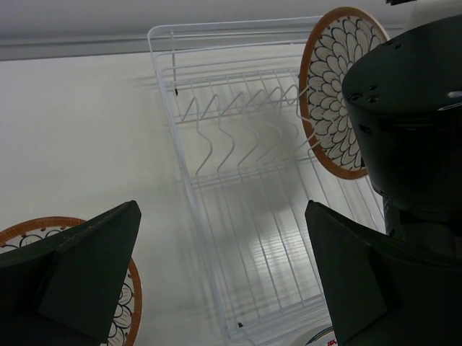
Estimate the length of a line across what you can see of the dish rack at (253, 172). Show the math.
True span ~ 54.2 cm
Edge pixels: (239, 22), (316, 325)
Span in the image = sqrt((316 - 239)**2 + (325 - 22)**2) = 313 px
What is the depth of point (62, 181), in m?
0.38
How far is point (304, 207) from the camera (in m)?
0.43
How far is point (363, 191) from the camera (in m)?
0.47
